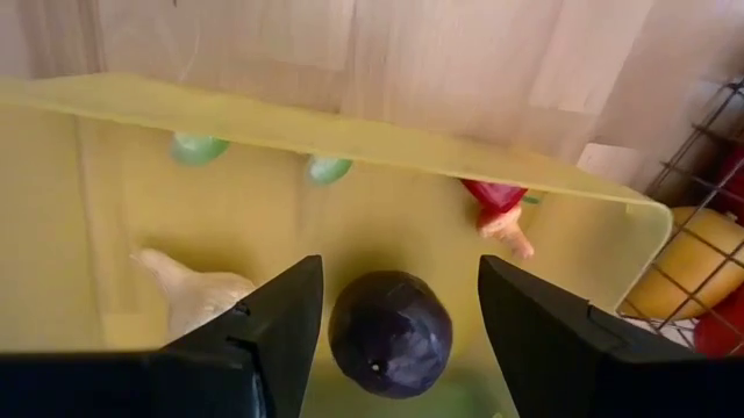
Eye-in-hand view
Q1. How does the arm need to move the fingertips, in the gripper frame, to reach the dark purple round fruit at pixel (391, 323)? Don't use digits.
A1. Left zero centimetres; down seven centimetres; forward eight centimetres

Q2. Distance-wise, which is closer to the fingertips: the small red pepper at pixel (500, 196) or the yellow tray at pixel (105, 199)?
A2. The small red pepper

